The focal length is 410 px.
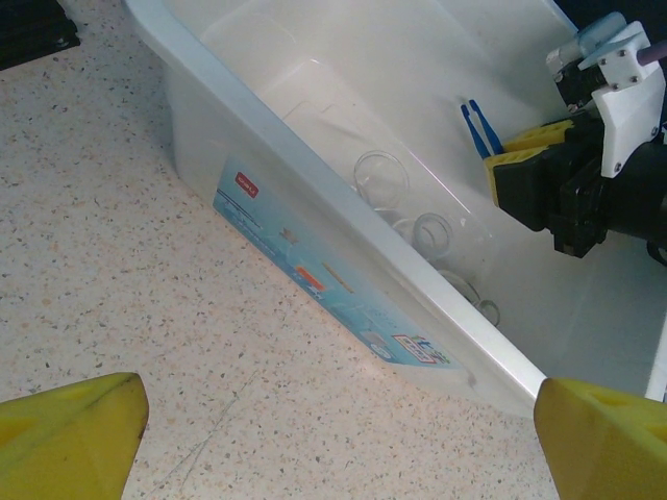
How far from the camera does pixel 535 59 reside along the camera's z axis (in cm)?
28.9

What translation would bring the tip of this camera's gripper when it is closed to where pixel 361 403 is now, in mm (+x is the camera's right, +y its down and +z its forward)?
(21, 90, 232)

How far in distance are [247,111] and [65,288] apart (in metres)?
0.20

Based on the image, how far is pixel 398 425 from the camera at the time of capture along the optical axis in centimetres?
33.3

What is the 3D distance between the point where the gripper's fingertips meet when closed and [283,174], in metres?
0.10

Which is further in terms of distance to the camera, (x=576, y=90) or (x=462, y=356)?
(x=576, y=90)

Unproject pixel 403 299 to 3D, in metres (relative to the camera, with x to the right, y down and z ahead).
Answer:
(0.033, 0.024, 0.192)

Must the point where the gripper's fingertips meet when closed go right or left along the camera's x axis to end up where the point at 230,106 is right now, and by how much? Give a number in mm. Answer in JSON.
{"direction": "left", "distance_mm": 40}

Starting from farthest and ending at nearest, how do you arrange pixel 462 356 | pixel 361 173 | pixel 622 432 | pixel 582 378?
pixel 361 173 → pixel 582 378 → pixel 462 356 → pixel 622 432

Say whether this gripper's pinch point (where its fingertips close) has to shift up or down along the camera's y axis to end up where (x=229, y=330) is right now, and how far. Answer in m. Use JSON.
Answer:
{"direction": "down", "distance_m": 0.026}

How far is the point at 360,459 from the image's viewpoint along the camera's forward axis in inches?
12.33

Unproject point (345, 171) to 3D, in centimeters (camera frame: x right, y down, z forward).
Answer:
(1.1, -7.2, 37.2)

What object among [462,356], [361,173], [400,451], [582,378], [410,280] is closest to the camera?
[410,280]

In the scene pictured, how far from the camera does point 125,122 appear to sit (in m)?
0.30

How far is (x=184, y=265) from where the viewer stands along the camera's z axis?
0.976 feet

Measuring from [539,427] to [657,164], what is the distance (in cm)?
21.0

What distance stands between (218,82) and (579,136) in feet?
0.77

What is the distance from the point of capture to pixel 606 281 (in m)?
0.28

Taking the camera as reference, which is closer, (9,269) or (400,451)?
(9,269)

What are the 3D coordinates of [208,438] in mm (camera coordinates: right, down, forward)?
(-85, 129, 275)

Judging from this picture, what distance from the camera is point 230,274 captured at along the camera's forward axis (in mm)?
310

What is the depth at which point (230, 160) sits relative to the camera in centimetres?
21.6

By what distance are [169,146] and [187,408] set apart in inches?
7.67

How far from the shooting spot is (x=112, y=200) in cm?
28.8

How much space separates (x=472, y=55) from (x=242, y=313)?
26.4 cm

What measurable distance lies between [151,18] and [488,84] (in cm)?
25.9

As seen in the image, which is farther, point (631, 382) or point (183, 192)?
point (183, 192)
